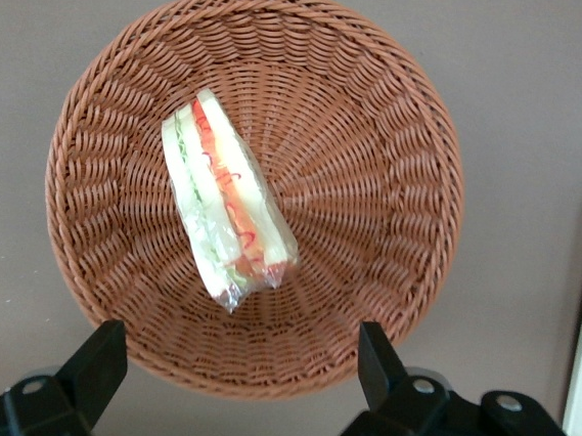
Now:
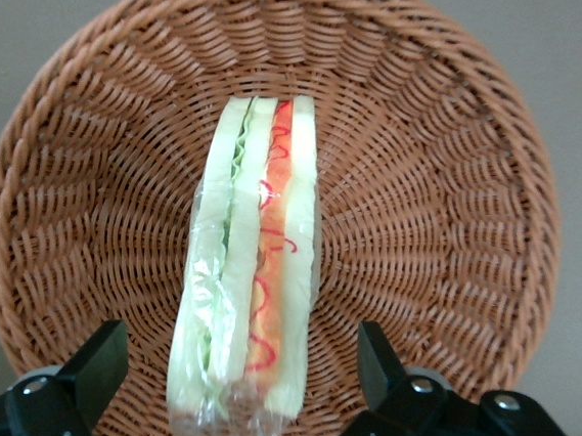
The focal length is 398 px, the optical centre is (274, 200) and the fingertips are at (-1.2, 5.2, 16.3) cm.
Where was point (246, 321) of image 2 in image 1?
[231, 229]
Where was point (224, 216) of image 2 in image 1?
[191, 186]
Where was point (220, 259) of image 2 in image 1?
[199, 208]
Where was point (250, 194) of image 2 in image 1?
[200, 166]
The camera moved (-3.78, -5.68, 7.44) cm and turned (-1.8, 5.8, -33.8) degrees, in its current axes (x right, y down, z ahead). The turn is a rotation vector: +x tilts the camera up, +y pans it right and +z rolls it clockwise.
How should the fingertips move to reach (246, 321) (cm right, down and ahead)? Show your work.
In image 1: (231, 229)
Lens distortion: small
With the camera's turn undone = (231, 229) rotated by (1.8, -5.8, 33.8) degrees = (187, 177)
Shift in y = 177 − 321 = -144 px
Pixels from centre = 177 − 200 = -23 px
Depth = (focal length × move down − pixels from centre × move ahead) / shift = (398 × (-5.68) − (-23) × 7.44) / (-144) = (-2260.64 − (-171.12)) / (-144) = -2089.52 / (-144) = 14.5 cm
Right of the camera = (x − centre x) × depth / focal length = (246 − 274) × 14.5 / 398 = -1.0 cm
Down from the camera = (y − centre y) × depth / focal length = (321 − 200) × 14.5 / 398 = 4.4 cm
Offset = (right, down, depth) − fingertips = (-1.0, 4.4, 14.5) − (-1.2, 5.2, 16.3) = (0.2, -0.8, -1.8) cm
Would closing now pinch that exact spot? maybe
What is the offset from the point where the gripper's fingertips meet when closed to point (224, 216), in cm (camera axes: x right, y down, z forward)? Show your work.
In image 1: (191, 186)
Lens distortion: small
With the camera's turn undone = (191, 186) rotated by (1.8, -5.8, 33.8) degrees = (176, 117)
Shift in y = 117 − 216 = -99 px
Pixels from centre = 117 − 200 = -83 px
Depth = (focal length × move down − pixels from centre × move ahead) / shift = (398 × (-5.68) − (-83) × 7.44) / (-99) = (-2260.64 − (-617.52)) / (-99) = -1643.12 / (-99) = 16.6 cm
Right of the camera = (x − centre x) × depth / focal length = (224 − 274) × 16.6 / 398 = -2.1 cm
Down from the camera = (y − centre y) × depth / focal length = (216 − 200) × 16.6 / 398 = 0.7 cm
Offset = (right, down, depth) − fingertips = (-2.1, 0.7, 16.6) − (-1.2, 5.2, 16.3) = (-0.9, -4.5, 0.3) cm
Would closing now pinch that exact spot? no
